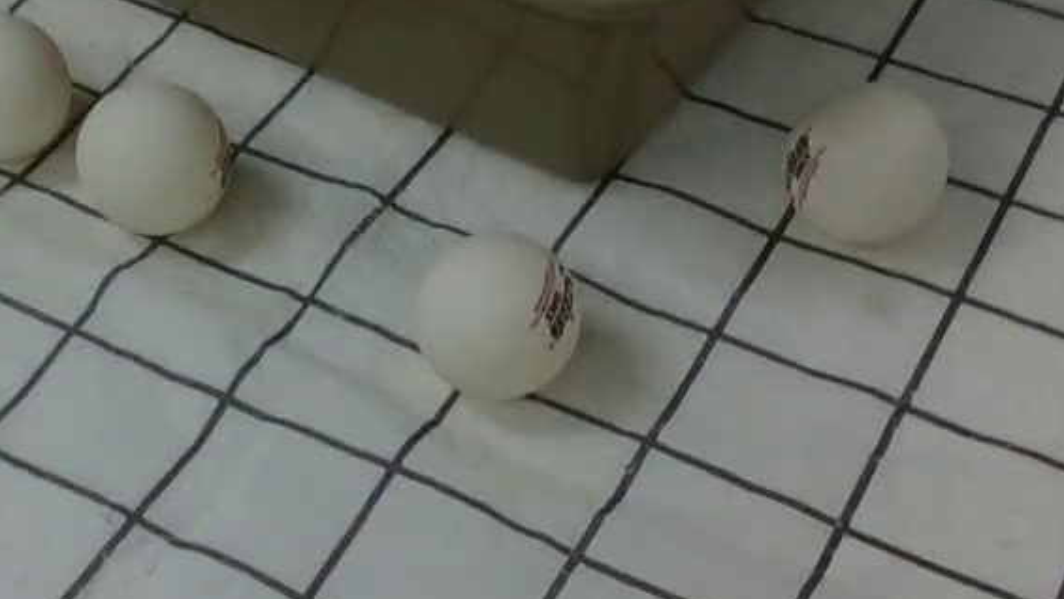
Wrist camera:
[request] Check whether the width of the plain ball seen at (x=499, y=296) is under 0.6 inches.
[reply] no
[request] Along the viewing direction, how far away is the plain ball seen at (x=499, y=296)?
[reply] Around 15.4 inches.
